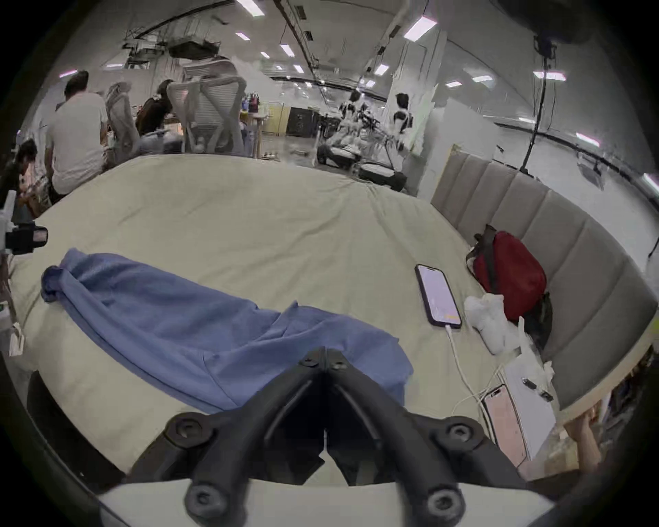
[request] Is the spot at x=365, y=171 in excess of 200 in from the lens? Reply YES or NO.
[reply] NO
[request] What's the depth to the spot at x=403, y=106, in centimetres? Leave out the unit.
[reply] 199.9
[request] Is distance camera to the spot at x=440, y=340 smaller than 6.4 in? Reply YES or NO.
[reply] NO
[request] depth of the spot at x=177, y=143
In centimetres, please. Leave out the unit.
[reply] 112.2
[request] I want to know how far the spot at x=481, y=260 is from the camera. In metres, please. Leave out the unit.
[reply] 0.436
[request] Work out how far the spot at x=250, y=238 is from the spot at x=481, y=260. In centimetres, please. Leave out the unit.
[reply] 58.3
